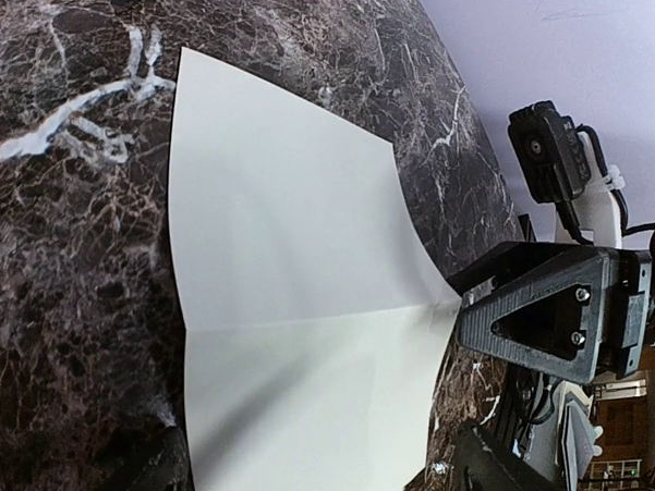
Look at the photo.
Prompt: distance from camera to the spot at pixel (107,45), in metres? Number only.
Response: 0.096

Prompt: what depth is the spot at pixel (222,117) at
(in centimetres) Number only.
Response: 12.9

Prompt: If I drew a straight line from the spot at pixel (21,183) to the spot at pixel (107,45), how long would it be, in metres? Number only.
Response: 0.055

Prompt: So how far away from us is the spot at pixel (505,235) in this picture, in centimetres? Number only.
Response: 39.3

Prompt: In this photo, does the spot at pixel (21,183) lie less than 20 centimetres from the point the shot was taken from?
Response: yep

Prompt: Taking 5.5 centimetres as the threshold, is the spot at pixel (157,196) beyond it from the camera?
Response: yep

